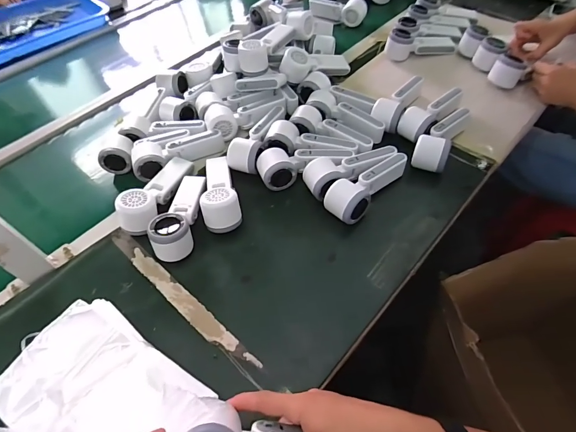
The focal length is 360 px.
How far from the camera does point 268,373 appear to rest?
443mm

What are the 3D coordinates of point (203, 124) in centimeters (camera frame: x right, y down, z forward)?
(-16.4, -17.7, 69.1)

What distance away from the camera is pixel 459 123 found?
65.1cm

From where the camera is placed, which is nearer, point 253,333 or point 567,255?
point 253,333

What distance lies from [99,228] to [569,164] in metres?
0.981

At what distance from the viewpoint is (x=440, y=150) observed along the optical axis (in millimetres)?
586

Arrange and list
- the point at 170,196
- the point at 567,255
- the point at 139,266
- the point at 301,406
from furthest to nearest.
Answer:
the point at 567,255
the point at 170,196
the point at 139,266
the point at 301,406

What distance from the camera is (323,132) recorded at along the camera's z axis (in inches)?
26.29

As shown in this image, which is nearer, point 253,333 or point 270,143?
point 253,333

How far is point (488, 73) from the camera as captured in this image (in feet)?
2.493

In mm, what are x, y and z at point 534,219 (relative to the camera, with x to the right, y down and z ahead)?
(706, 10, 1004)

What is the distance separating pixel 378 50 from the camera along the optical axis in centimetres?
86.4

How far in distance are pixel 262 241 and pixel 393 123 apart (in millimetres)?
333

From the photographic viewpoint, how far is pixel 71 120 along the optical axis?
0.794m

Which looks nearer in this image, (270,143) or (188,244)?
(188,244)

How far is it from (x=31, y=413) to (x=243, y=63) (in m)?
0.656

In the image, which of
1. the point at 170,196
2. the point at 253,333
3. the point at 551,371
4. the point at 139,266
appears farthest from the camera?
the point at 551,371

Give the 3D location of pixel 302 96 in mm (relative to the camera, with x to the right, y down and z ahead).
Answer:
(29, -245, 725)

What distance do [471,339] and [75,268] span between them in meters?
0.649

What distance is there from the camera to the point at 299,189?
0.610 m

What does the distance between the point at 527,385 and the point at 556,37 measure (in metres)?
1.063

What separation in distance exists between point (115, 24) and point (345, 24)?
2.381 ft

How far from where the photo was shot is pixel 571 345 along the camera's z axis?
918 mm
